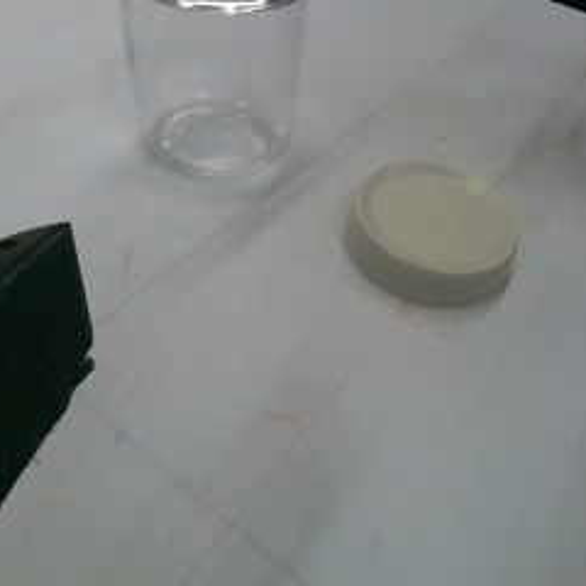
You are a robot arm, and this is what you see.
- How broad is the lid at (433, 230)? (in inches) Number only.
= 3.2
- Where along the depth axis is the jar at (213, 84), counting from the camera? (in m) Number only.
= 0.245
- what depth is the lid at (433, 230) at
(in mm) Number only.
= 248
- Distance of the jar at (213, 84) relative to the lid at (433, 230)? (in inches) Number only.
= 4.8
